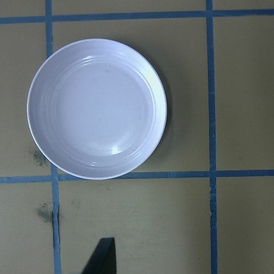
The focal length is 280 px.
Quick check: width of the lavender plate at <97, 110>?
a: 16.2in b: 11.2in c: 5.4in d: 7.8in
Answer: d: 7.8in
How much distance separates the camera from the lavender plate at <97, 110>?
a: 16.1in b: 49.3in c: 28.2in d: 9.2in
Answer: a: 16.1in
